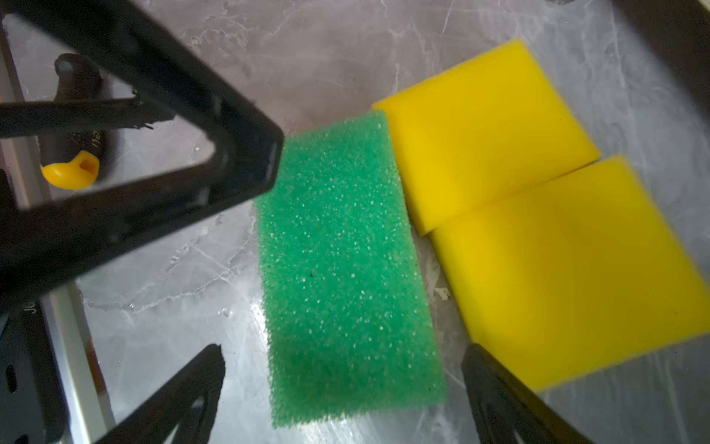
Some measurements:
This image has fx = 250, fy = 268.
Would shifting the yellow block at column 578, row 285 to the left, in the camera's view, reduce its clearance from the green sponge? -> Yes
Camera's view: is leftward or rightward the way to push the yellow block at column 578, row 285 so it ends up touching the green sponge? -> Leftward
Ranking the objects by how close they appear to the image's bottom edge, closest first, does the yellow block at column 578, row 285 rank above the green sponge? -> No
